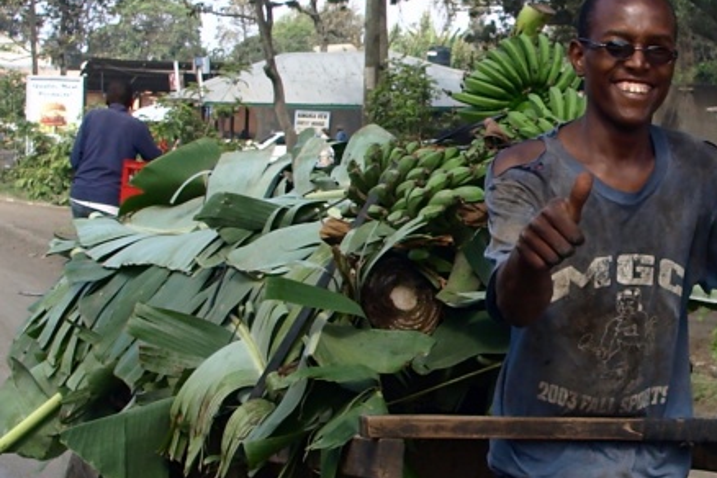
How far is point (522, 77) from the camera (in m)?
4.176
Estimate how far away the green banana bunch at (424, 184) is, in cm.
360.5
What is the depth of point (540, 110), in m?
3.957
